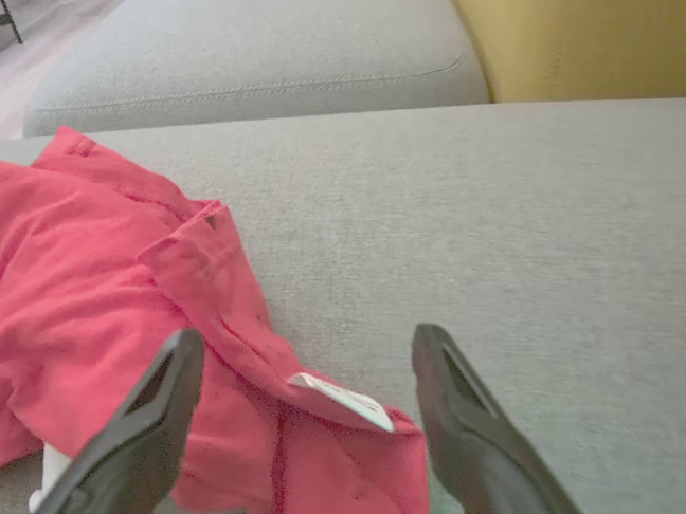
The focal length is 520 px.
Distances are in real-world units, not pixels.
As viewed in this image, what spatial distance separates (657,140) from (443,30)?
0.369 meters

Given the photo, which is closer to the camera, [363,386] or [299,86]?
[363,386]

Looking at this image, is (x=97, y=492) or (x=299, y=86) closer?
(x=97, y=492)

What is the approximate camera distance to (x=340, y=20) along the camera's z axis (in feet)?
2.105

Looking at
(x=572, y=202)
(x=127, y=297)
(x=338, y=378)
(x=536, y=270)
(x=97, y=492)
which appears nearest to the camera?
(x=97, y=492)

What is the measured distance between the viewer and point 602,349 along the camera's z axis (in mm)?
209

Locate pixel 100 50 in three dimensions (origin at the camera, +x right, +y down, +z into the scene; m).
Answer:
(-0.309, -0.263, 0.658)

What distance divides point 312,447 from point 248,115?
1.572 feet

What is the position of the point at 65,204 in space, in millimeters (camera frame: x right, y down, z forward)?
(-94, -18, 171)

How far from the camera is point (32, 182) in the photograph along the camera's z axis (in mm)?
179

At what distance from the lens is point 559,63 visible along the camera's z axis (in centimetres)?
52.0

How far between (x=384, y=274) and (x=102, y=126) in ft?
1.558

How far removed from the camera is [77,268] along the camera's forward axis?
156 mm

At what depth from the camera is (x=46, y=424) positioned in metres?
0.142

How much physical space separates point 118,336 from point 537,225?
20.8cm

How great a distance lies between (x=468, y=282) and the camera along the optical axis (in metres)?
0.239

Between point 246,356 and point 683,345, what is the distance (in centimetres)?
17.1

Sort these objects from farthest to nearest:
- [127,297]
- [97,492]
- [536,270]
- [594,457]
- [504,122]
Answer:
[504,122] → [536,270] → [594,457] → [127,297] → [97,492]

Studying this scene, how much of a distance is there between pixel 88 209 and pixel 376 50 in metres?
0.485

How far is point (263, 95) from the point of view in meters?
0.573

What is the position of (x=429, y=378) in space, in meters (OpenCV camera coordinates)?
(0.016, 0.022, 0.094)

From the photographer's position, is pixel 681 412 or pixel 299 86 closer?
pixel 681 412

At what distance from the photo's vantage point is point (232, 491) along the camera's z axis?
0.427 ft
